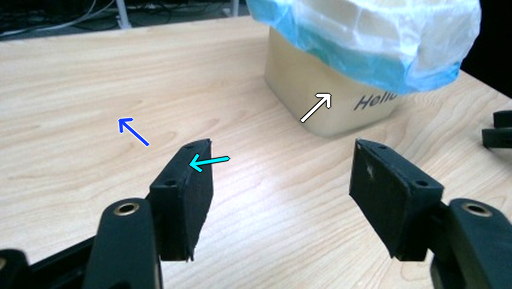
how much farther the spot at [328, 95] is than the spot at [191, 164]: 18.5 cm
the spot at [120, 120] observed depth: 27.8 cm
